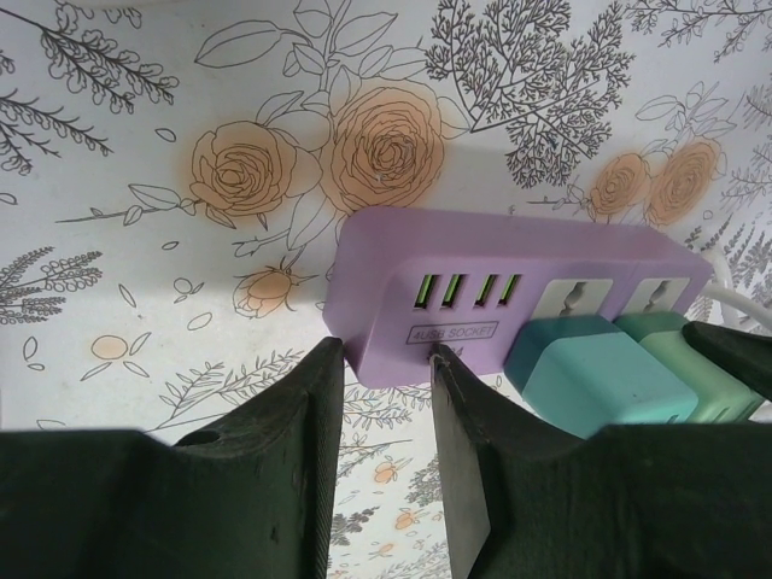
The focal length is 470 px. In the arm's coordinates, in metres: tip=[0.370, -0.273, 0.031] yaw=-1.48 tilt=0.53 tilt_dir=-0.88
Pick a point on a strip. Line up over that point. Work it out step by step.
Strip: pixel (484, 253)
Where the gripper would land: (385, 349)
Offset right in the image ≈ 0.028 m
Offset up in the image ≈ 0.031 m
Image right, in the arm's axes = (cos(yaw), sin(yaw)) = (cos(-1.48), sin(-1.48)) = (0.091, -0.996)
Image up, in the arm's axes = (-sin(yaw), cos(yaw)) = (0.996, 0.091)
Move = offset right · image right + offset up · image up = 0.028 · (0.091, -0.996) + 0.031 · (0.996, 0.091) = (0.033, -0.025) m
New position = tip + move = (0.370, -0.273) + (0.033, -0.025) = (0.403, -0.298) m
Length of the move = √(0.033² + (-0.025)²) = 0.041 m
Already lined up (within 0.02 m)? 0.041 ≥ 0.02, so no
